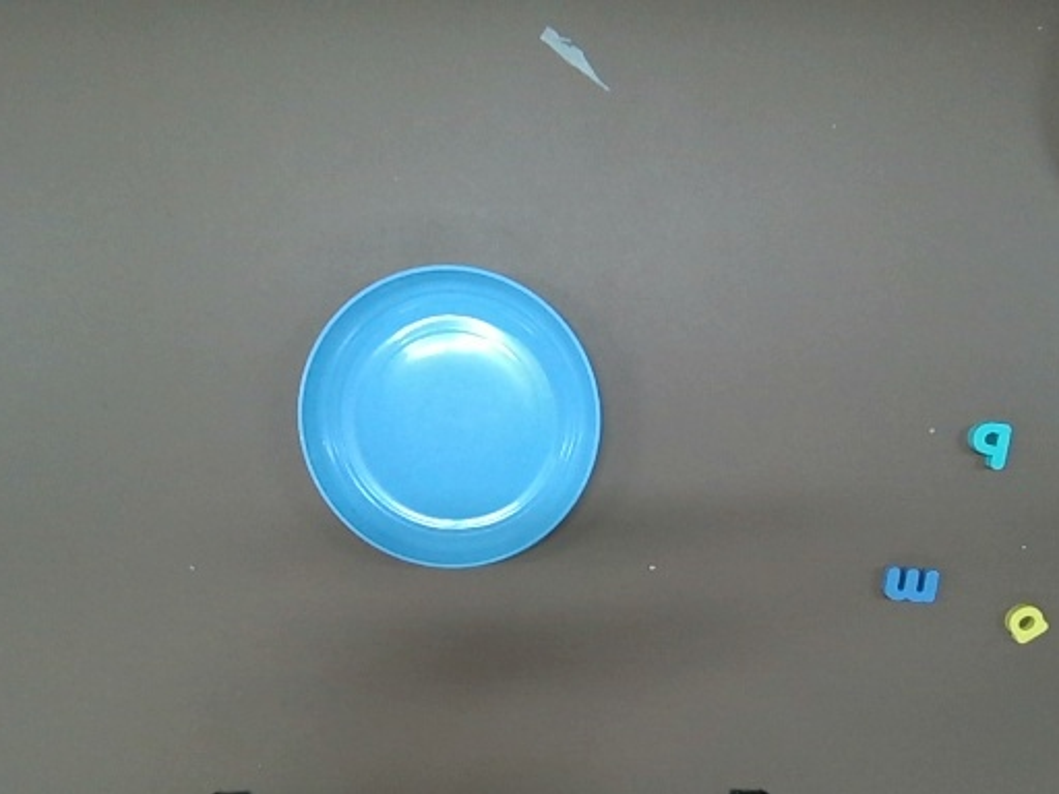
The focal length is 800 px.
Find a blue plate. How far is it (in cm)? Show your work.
Position in the image: (447, 414)
Endpoints: (298, 416), (600, 416)
Span in the image = 600 − 298 = 302 px
Physical span ≈ 19.8 cm
Distance from the camera = focal length × physical span / span in the image = 800 × 19.8 / 302 = 52.5 cm
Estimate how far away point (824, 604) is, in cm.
57.0
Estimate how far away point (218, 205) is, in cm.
52.2
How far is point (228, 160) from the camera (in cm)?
51.7
